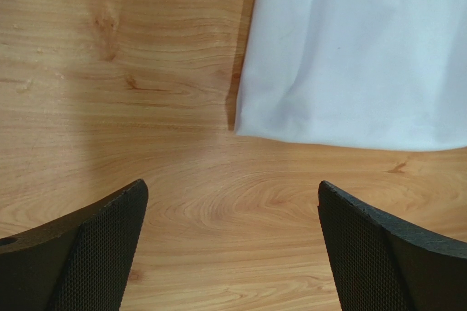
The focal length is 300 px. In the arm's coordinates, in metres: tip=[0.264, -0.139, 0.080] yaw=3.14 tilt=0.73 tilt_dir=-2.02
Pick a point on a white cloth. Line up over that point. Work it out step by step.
White cloth: at (366, 52)
Where the gripper would land: (197, 154)
Gap right in the picture ≈ 0.126 m
Gap up in the picture ≈ 0.073 m
Picture right, in the arm's axes = (cos(yaw), sin(yaw)) = (cos(3.14), sin(3.14)) = (-1.000, 0.002)
Picture up, in the arm's axes = (-sin(yaw), cos(yaw)) = (-0.002, -1.000)
Move = gap right · picture right + gap up · picture up = 0.126 · (-1.000, 0.002) + 0.073 · (-0.002, -1.000) = (-0.126, -0.073) m
Goal = tip + move = (0.264, -0.139) + (-0.126, -0.073) = (0.138, -0.212) m
Distance to move = √((-0.126)² + (-0.073)²) = 0.146 m
Already lined up (within 0.02 m)? 0.146 ≥ 0.02, so no
